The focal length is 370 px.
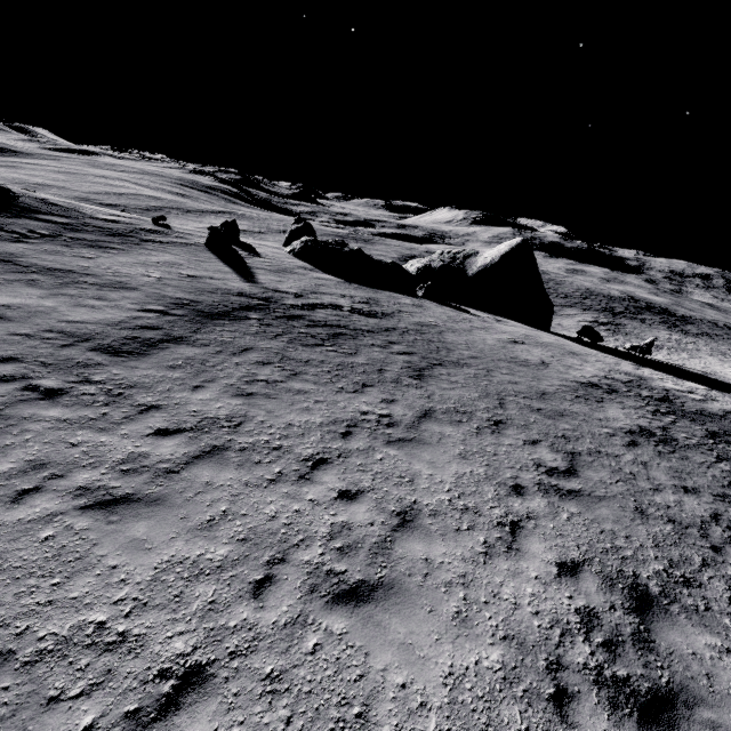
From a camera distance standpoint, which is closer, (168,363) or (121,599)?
(121,599)

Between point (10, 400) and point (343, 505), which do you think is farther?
point (10, 400)

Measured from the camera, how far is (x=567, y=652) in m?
5.16

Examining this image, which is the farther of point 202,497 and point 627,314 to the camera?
point 627,314

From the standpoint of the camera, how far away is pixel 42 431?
7.11m

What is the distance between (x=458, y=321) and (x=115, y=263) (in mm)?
17380

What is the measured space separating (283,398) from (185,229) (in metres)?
25.2

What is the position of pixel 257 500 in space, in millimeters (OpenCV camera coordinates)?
(-1939, 2432, 6566)

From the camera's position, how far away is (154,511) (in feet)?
19.6

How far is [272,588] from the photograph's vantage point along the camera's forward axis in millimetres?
5184

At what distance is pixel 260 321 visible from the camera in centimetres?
1447

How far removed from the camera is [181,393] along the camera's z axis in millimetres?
9164

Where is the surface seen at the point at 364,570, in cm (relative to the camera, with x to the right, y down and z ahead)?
(-1, 321, 571)

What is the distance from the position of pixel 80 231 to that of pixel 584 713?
27186 mm

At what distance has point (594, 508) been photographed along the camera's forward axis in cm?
817

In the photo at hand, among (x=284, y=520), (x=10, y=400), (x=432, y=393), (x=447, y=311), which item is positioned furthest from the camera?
(x=447, y=311)

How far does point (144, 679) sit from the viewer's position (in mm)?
4020

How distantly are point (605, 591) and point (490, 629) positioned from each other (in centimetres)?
250

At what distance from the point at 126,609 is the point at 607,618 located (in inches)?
275

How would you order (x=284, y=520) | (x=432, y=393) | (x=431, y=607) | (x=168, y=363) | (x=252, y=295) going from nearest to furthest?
(x=431, y=607), (x=284, y=520), (x=168, y=363), (x=432, y=393), (x=252, y=295)

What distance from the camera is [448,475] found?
824cm

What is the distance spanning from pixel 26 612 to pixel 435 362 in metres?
12.4

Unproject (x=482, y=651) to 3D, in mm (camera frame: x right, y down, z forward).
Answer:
(1587, 3877, 4953)
